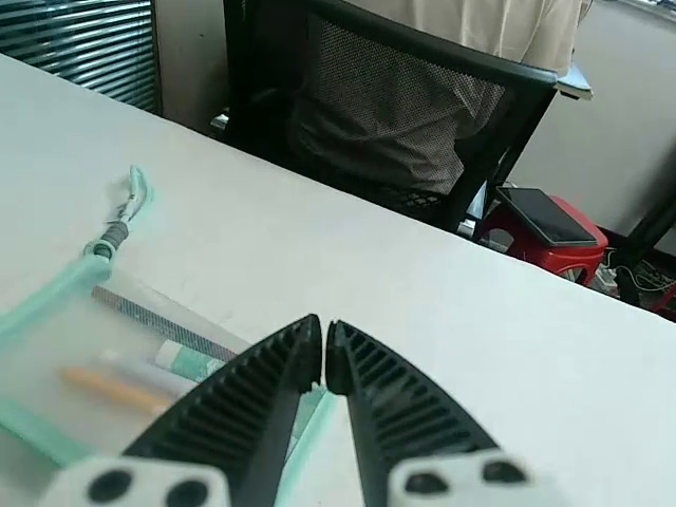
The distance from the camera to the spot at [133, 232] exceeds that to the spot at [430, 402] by 12.8 inches.
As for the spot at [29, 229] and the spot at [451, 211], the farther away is the spot at [451, 211].
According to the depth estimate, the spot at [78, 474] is 2.9 inches from the camera.
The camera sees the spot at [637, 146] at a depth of 76.3 inches.
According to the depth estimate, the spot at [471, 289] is 19.7 inches from the camera.
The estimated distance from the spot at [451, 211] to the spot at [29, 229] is 25.0 inches.
